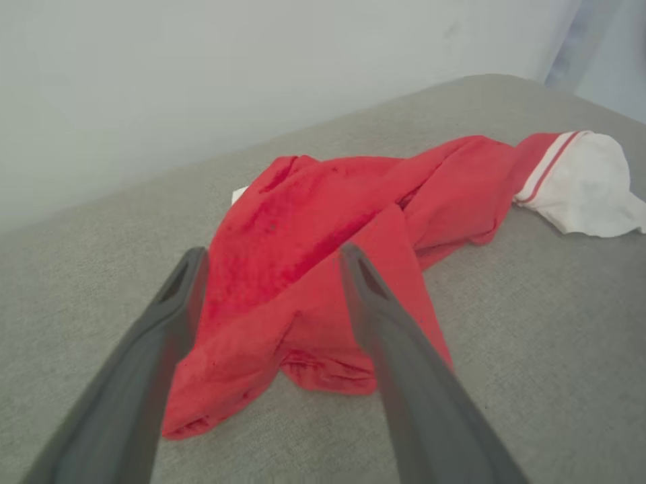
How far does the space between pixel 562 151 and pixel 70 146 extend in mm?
596

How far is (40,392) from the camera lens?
193 mm

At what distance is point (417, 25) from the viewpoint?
2.102 ft

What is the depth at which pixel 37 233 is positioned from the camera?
30.5cm

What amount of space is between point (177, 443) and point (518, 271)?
0.27 meters

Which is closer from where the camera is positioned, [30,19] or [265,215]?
[265,215]

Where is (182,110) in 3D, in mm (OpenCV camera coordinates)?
(-216, -204, 482)

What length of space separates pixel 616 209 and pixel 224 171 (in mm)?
386

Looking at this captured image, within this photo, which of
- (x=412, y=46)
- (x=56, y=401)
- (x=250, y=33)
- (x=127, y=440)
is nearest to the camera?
(x=127, y=440)

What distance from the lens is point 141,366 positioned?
0.205ft

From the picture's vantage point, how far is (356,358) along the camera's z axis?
0.656ft

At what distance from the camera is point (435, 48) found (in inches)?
27.81

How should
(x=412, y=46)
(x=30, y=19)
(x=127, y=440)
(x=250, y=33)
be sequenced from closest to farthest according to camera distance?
(x=127, y=440)
(x=30, y=19)
(x=250, y=33)
(x=412, y=46)

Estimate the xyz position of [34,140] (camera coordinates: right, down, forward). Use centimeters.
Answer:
(-38.6, -13.7, 39.1)

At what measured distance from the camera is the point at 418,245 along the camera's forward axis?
25.2 cm

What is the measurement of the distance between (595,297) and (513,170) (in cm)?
11.5

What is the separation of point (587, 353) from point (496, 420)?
0.09 meters

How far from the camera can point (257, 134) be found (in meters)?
0.58

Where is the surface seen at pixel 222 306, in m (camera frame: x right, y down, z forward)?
(-0.072, 0.047, 0.231)

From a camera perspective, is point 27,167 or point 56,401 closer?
point 56,401

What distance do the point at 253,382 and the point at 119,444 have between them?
14.2cm

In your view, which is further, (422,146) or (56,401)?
(422,146)

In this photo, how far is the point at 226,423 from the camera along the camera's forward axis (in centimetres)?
18.9
